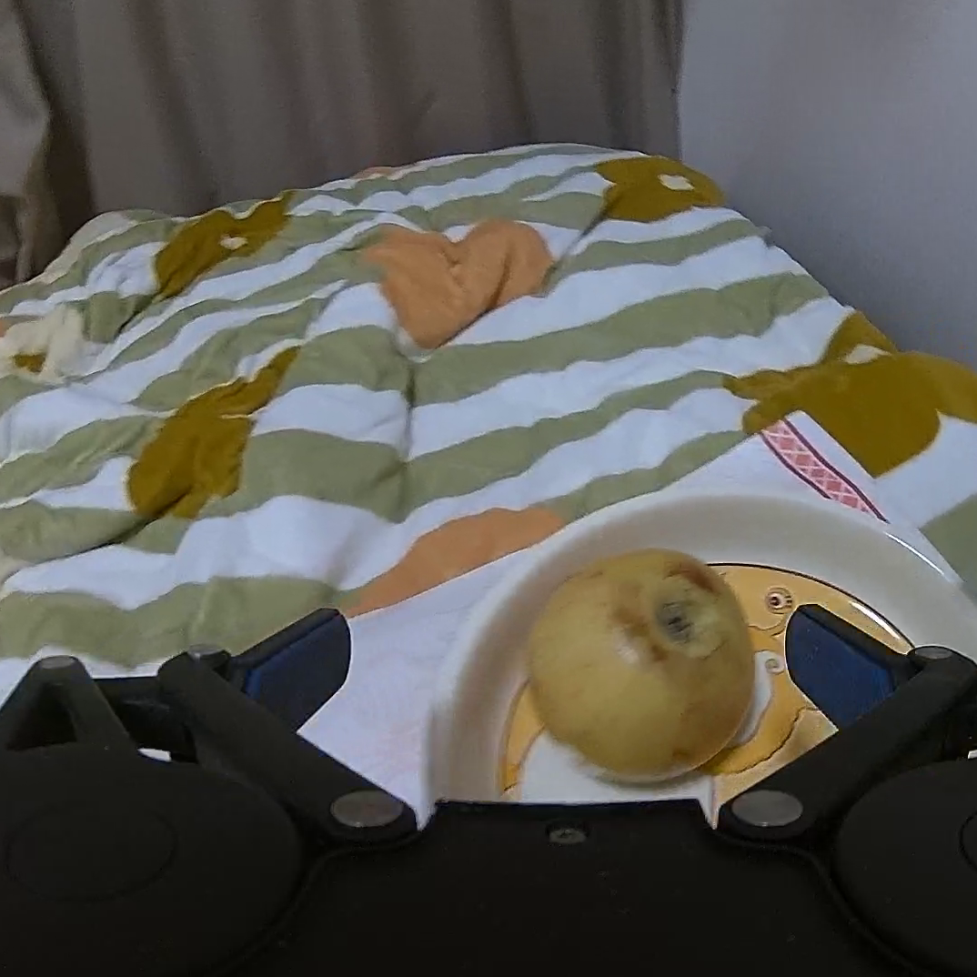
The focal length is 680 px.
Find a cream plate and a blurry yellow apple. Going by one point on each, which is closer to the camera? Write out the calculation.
Cream plate: at (749, 522), depth ≈ 25.6 cm
Blurry yellow apple: at (644, 686), depth ≈ 17.3 cm
Comparison: 17.3 < 25.6
Closer: blurry yellow apple
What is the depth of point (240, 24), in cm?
87.5
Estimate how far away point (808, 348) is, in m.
0.640
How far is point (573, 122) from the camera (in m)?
1.257
